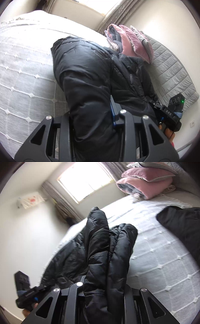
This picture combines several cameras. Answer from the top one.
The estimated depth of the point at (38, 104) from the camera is 15.8 cm.
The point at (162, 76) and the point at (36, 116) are 127.6 cm apart.
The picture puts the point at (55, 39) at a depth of 38.9 cm.
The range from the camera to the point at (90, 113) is 8.0 cm.
